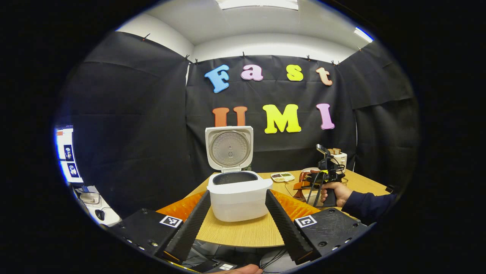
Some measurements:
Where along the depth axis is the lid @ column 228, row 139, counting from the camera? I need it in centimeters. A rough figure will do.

55 centimeters.

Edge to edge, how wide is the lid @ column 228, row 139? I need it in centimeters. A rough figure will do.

22 centimeters.

